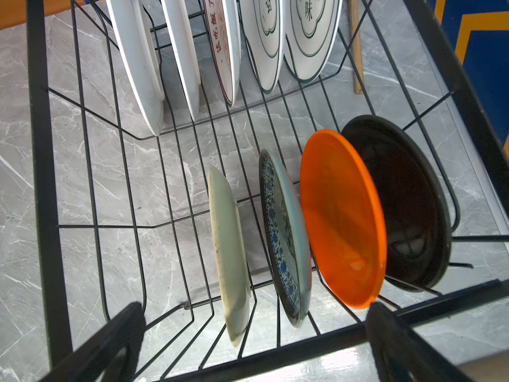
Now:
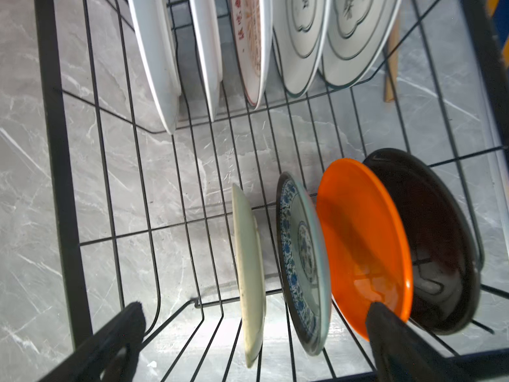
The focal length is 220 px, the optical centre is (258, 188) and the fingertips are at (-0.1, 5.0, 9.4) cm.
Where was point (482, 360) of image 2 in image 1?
[466, 295]
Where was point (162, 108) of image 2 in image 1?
[145, 111]
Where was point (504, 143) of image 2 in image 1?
[450, 89]
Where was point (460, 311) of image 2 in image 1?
[437, 260]
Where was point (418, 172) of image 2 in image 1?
[386, 132]
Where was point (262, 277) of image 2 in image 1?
[244, 258]
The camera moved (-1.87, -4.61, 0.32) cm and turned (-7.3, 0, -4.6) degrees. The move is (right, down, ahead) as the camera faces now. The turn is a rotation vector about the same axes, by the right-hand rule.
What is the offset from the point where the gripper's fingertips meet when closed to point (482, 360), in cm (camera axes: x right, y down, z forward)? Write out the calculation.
Match in image 1: (466, 295)
Lens distortion: small
Without the rotation = (466, 295) rotated by (7.3, 0, 4.6) degrees = (447, 277)
Shift in y = 277 - 360 = -83 px
Pixels from centre = 277 - 188 = 89 px
Depth = (focal length × move down - pixels from centre × move ahead) / shift = (220 × (-4.61) - 89 × 0.32) / (-83) = (-1014.2 - 28.48) / (-83) = -1042.68 / (-83) = 12.6 cm
Right of the camera ≈ 12.9 cm
Down from the camera ≈ 9.3 cm
Offset = (right, down, depth) - fingertips = (12.9, 9.3, 12.6) - (-0.1, 5.0, 9.4) = (13.0, 4.3, 3.2) cm
Between the fingers? no
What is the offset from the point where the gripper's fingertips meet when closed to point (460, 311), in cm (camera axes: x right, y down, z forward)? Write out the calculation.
Match in image 1: (437, 260)
Lens distortion: small
Without the rotation = (437, 260) rotated by (7.3, 0, 4.6) degrees = (425, 243)
Shift in y = 243 - 311 = -68 px
Pixels from centre = 243 - 188 = 55 px
Depth = (focal length × move down - pixels from centre × move ahead) / shift = (220 × (-4.61) - 55 × 0.32) / (-68) = (-1014.2 - 17.6) / (-68) = -1031.8 / (-68) = 15.2 cm
Right of the camera ≈ 14.0 cm
Down from the camera ≈ 8.1 cm
Offset = (right, down, depth) - fingertips = (14.0, 8.1, 15.2) - (-0.1, 5.0, 9.4) = (14.1, 3.1, 5.8) cm
Between the fingers? no
